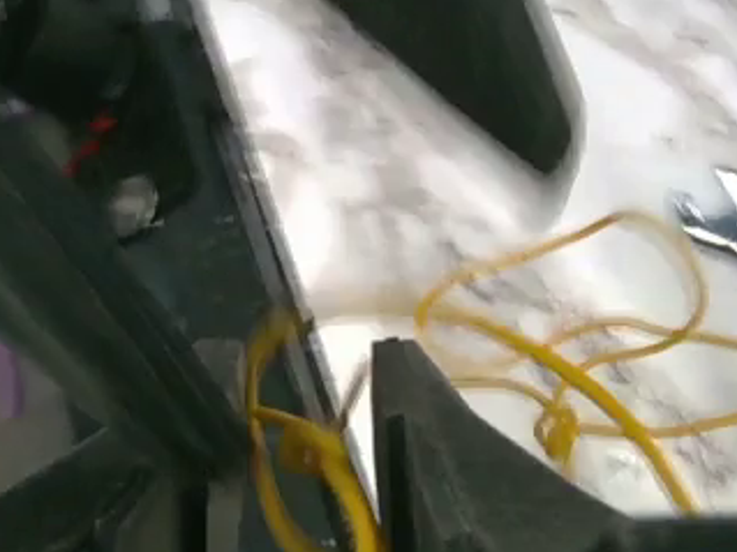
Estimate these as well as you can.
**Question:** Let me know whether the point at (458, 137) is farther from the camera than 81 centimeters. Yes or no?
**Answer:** no

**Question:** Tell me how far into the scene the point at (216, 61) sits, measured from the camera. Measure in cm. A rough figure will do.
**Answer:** 43 centimeters

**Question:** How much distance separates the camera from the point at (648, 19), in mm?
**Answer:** 306 millimeters

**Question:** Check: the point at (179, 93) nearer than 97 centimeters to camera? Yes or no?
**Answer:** yes

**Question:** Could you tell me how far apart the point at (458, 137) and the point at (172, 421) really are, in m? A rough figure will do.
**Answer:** 0.27 meters

